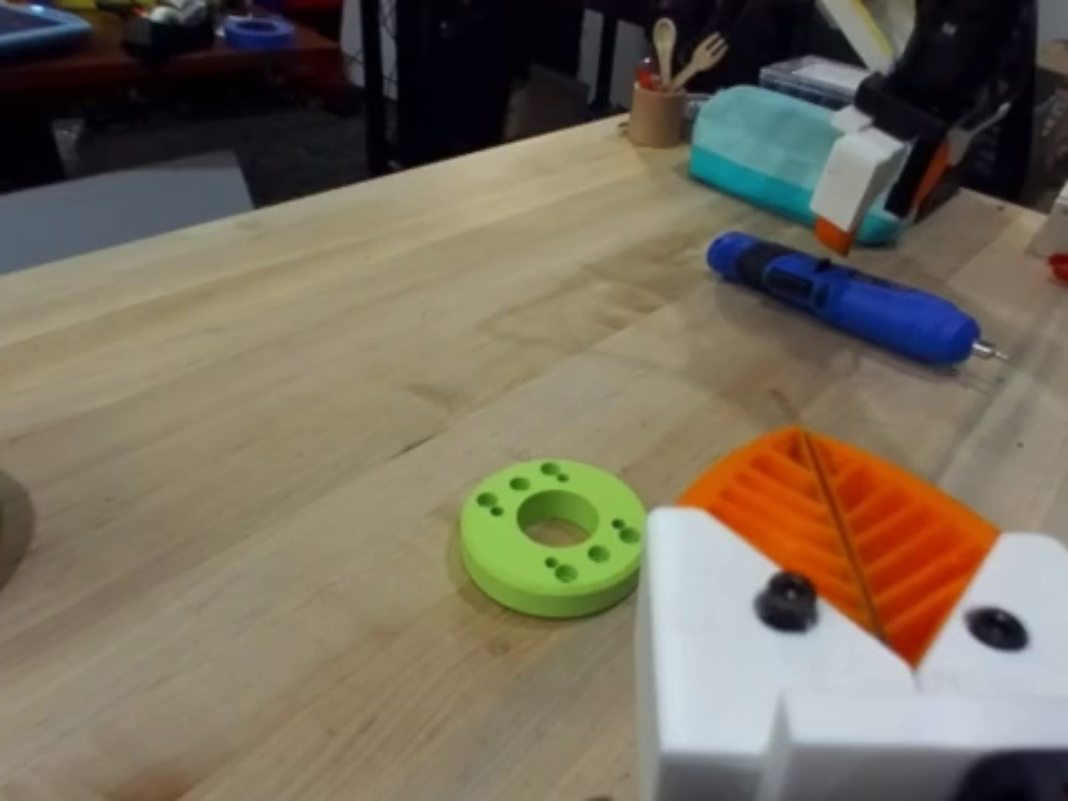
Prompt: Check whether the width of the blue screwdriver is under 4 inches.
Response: Yes

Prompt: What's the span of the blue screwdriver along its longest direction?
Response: 7.7 inches

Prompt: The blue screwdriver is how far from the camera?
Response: 21.5 inches

